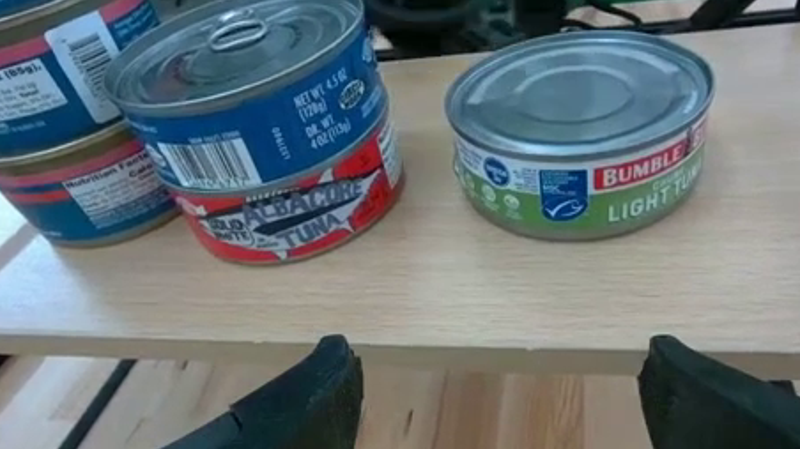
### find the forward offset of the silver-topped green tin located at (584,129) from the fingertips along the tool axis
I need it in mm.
72

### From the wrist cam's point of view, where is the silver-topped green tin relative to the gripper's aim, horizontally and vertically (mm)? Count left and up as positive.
[-30, 36]

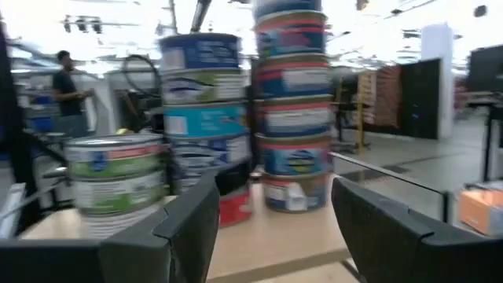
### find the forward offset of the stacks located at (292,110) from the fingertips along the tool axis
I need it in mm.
162

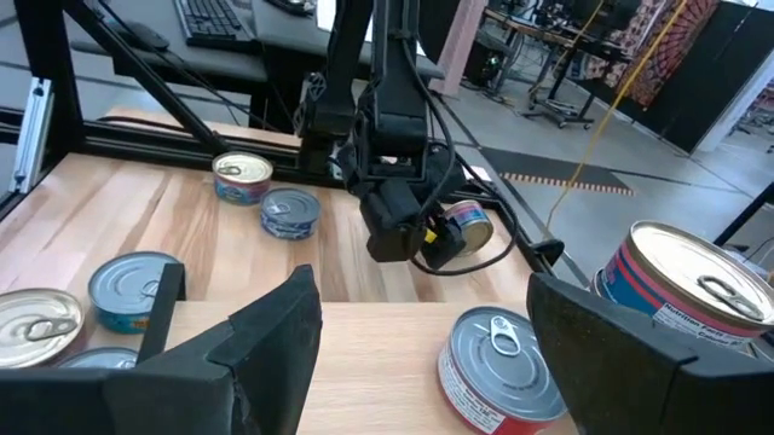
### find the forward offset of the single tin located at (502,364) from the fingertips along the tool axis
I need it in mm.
111

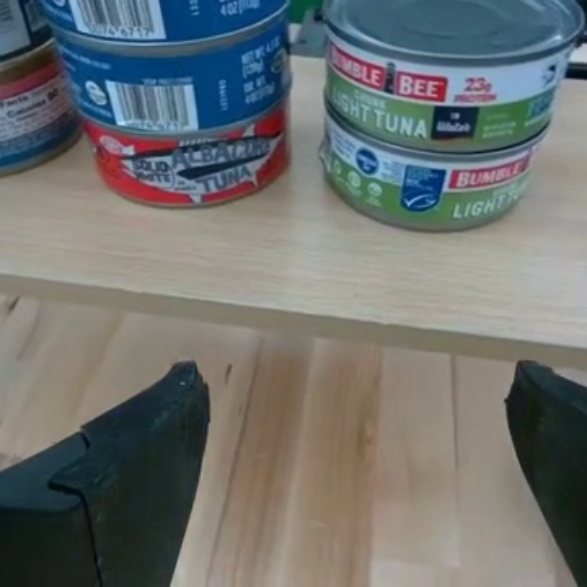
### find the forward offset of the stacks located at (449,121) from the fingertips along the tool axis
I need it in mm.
91

